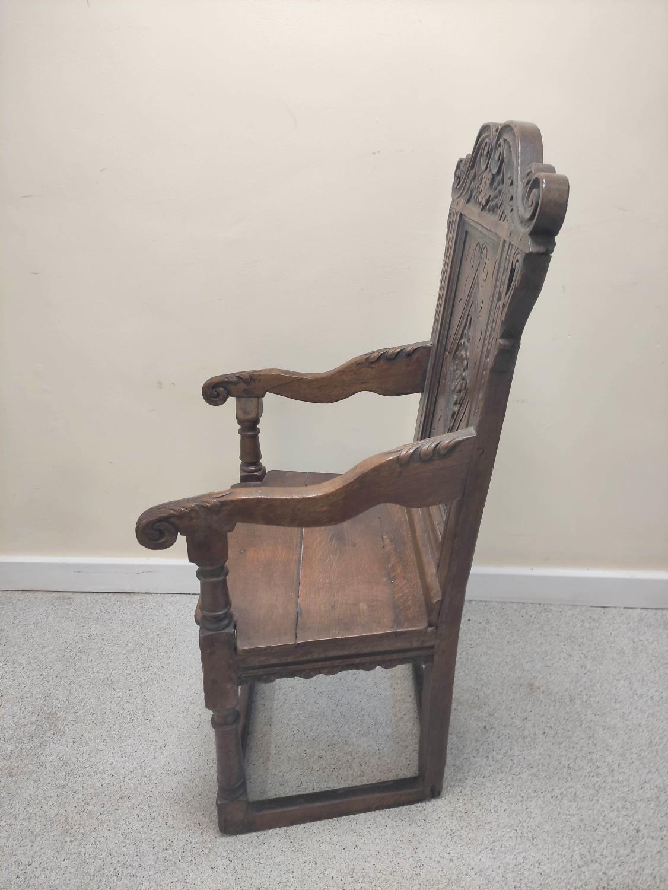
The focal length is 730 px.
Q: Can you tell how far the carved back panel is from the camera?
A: ~1.15 m.
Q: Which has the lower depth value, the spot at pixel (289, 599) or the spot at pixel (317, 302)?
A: The spot at pixel (289, 599).
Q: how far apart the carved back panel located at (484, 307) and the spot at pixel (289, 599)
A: ~0.59 m.
